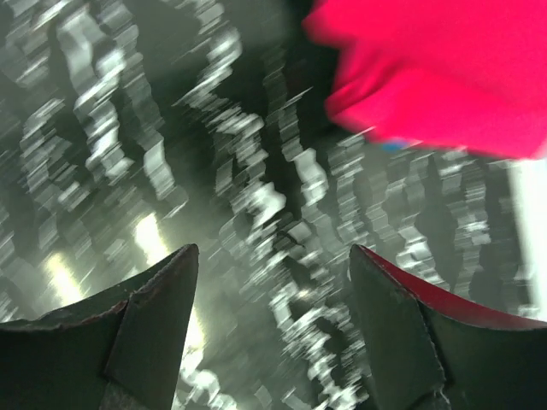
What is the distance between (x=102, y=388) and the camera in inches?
2.68

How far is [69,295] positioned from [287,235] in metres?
0.244

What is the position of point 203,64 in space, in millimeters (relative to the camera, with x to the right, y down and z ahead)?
(-69, -135, 312)

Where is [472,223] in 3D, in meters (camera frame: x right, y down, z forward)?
(0.208, 0.016, 0.353)

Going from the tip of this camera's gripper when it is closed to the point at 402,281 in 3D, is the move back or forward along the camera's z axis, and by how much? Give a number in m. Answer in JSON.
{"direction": "back", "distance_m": 0.050}

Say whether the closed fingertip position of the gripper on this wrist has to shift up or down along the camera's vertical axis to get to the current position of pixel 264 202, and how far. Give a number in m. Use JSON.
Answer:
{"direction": "up", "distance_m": 0.026}

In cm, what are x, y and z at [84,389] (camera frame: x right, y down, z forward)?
(-3.7, 3.5, 6.4)

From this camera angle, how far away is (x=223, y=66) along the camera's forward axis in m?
0.313

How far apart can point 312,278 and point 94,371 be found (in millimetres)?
309

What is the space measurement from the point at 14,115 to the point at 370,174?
351 mm

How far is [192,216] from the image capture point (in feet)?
1.124

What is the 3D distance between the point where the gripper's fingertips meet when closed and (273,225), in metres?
0.198

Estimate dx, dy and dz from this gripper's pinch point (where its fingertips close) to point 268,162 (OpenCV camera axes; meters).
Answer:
(-0.006, -0.065, 0.184)

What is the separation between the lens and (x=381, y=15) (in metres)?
0.213

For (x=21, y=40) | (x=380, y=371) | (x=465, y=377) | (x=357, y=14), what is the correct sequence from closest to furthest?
(x=465, y=377) < (x=380, y=371) < (x=357, y=14) < (x=21, y=40)

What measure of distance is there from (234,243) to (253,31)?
0.206 metres

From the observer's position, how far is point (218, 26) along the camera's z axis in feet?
1.003

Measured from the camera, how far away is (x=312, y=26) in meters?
0.307

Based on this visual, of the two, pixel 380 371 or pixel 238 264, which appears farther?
pixel 238 264

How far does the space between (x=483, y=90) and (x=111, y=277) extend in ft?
1.264

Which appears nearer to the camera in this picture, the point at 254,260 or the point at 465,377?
the point at 465,377

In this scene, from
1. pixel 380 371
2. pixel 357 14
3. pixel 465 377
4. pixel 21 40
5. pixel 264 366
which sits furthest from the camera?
pixel 264 366

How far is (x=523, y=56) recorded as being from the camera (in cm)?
24.4

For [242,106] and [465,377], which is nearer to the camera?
[465,377]

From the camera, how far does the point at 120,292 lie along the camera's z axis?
0.091 m

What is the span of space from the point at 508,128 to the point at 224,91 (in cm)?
25.3

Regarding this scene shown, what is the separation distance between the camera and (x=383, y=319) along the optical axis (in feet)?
0.338
